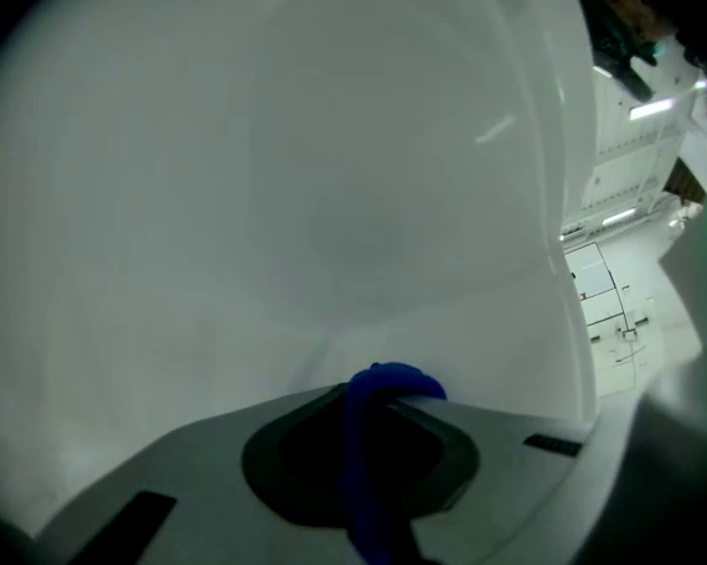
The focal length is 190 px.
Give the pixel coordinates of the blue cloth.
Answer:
(377,497)

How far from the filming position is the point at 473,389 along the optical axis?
114mm

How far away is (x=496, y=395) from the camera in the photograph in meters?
0.10

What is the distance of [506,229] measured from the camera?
0.13 meters

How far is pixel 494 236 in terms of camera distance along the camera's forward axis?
0.14 m

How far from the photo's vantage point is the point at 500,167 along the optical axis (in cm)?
13.4
